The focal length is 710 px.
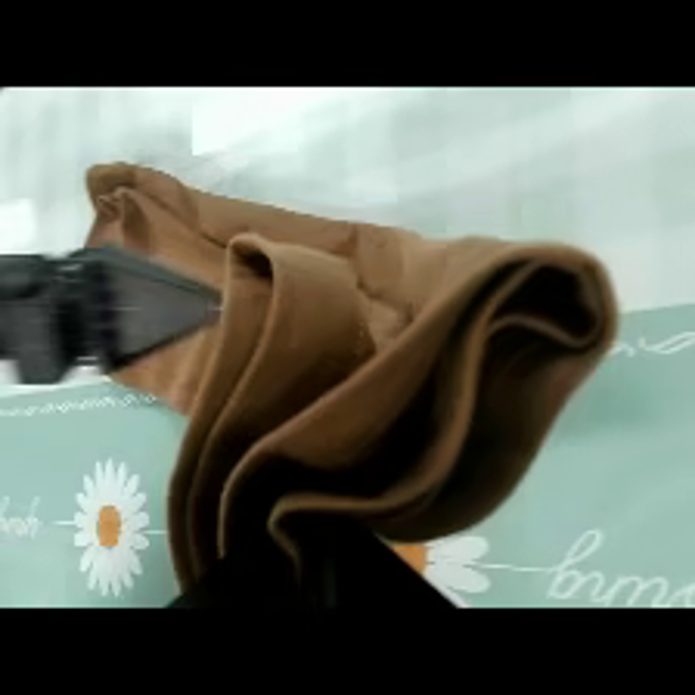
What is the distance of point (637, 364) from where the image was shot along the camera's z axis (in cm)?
35.7

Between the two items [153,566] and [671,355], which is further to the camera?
[153,566]

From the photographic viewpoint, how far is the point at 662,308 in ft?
1.154

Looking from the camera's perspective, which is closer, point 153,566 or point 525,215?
point 525,215

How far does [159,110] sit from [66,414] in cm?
30.0

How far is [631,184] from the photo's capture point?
0.366m

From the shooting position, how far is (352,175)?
1.596 ft

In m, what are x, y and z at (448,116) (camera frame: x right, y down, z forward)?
(0.090, -0.166, 0.439)

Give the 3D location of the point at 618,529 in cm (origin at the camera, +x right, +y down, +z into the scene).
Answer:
(15.8, 7.1, 35.5)

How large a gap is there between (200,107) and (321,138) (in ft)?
0.477

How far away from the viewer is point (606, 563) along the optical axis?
0.357m

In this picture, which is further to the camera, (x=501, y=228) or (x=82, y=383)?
(x=82, y=383)

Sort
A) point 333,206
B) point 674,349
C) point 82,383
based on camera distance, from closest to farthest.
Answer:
point 674,349 < point 333,206 < point 82,383

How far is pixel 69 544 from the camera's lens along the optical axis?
0.675m

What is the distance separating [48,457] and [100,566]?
0.450ft

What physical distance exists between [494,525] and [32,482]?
1.664 feet

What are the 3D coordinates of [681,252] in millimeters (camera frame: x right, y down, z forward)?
(185, -65, 348)

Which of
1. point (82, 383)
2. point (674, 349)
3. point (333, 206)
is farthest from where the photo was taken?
point (82, 383)

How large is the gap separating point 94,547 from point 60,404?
0.495ft

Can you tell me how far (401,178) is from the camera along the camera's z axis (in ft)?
1.509

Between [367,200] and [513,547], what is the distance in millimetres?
241

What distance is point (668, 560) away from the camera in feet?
1.115

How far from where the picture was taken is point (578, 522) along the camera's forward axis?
1.208 ft
